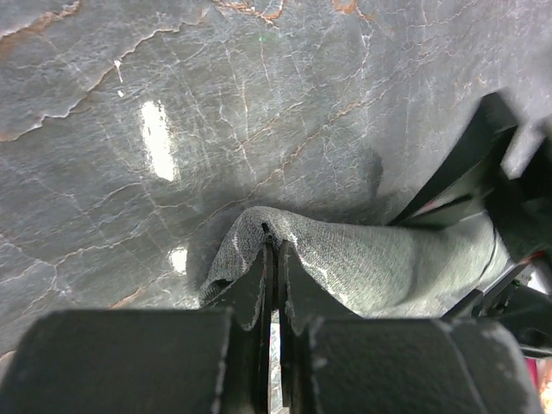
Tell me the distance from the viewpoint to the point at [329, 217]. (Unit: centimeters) 20.7 cm
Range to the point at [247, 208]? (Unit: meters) 0.166 m
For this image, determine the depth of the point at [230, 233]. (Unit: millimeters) 157 mm
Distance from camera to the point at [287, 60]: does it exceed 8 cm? Yes
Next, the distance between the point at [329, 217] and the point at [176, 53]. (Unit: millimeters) 124 mm
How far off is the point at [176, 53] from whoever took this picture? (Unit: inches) 4.9 in
